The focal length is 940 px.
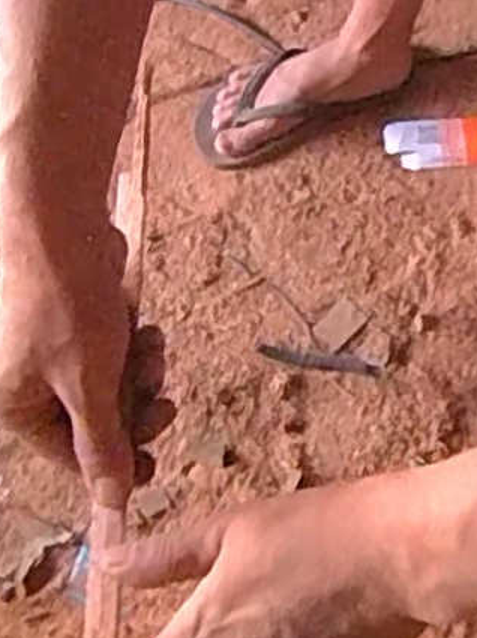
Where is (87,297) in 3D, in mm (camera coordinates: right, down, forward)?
(-67, -9, 415)

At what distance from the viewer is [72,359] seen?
405mm

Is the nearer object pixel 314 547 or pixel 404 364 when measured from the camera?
pixel 314 547

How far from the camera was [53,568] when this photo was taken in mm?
960

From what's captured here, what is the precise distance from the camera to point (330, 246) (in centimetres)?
104.5

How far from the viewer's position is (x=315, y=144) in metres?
1.081

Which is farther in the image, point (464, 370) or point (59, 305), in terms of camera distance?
point (464, 370)

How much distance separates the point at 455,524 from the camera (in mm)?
354

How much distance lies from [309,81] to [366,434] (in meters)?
0.387

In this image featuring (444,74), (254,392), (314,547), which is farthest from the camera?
(444,74)

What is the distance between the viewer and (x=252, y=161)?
3.531 ft

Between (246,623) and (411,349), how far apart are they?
0.647 metres

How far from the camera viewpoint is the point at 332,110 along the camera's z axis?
3.566ft

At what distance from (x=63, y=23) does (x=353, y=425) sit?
0.668 metres

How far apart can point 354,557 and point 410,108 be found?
2.649 feet

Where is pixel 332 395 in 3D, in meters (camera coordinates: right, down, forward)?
(0.097, 0.078, 0.994)

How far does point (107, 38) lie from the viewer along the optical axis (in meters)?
0.402

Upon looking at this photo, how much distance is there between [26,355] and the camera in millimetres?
412

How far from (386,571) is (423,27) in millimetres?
898

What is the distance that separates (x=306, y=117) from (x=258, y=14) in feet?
0.587

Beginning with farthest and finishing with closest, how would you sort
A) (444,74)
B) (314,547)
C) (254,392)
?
(444,74), (254,392), (314,547)

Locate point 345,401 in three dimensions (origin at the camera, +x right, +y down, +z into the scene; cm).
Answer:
(11.1, 8.4, 99.2)
